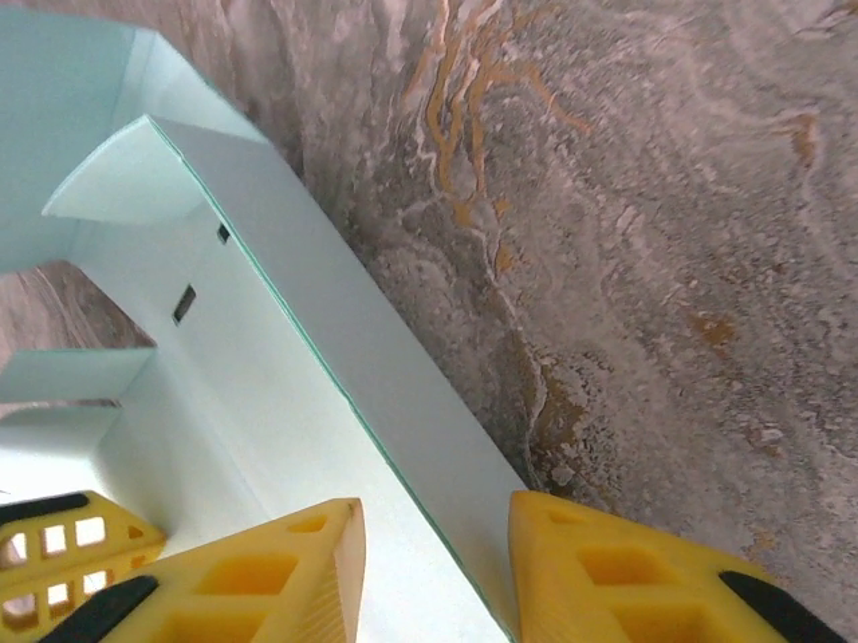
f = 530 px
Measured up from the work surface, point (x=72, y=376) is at 0.023 metres.
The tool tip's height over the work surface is 0.046 metres.
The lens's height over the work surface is 0.121 metres.
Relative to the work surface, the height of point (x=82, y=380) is 0.020 metres.
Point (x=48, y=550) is 0.042 metres above the work surface.
